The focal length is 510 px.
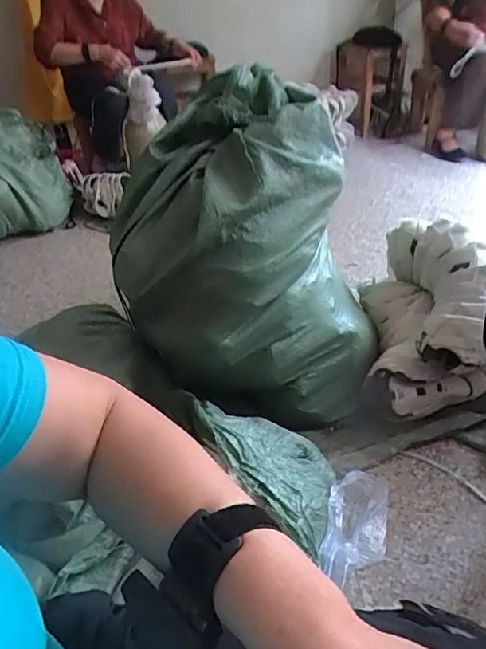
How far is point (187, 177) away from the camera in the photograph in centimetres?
88.4

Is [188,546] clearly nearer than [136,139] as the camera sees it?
Yes

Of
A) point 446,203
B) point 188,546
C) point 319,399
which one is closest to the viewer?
point 188,546

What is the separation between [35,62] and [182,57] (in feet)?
2.556

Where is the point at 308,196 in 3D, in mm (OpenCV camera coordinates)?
(117, -228, 906)

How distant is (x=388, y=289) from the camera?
1.143 meters

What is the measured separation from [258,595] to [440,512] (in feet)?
2.450

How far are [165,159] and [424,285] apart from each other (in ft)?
1.943

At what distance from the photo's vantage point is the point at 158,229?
89.0 cm

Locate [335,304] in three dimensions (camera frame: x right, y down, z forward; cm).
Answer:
(18.3, -3.9, 101.1)

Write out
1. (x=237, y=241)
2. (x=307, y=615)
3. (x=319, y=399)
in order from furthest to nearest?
(x=319, y=399) > (x=237, y=241) > (x=307, y=615)

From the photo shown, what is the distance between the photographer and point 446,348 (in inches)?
36.69

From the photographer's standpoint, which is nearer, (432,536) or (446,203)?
(432,536)

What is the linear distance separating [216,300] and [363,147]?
6.777ft

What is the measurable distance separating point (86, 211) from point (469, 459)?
66.35 inches

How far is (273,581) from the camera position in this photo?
0.255 m

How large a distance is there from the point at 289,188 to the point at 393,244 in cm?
40.1

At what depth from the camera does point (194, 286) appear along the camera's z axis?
86.8cm

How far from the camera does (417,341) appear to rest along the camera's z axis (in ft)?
3.238

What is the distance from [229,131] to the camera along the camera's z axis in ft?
3.054

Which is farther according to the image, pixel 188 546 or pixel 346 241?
pixel 346 241

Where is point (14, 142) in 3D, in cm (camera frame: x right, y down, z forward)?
(-83.7, -66.8, 186.5)

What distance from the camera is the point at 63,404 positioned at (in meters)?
0.319
